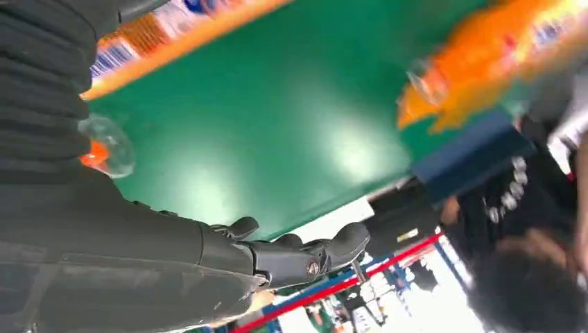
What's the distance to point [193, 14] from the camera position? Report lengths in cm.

approximately 16.9 cm

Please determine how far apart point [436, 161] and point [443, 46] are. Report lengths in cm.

approximately 41.3 cm

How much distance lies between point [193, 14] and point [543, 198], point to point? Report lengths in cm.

approximately 104.7 cm

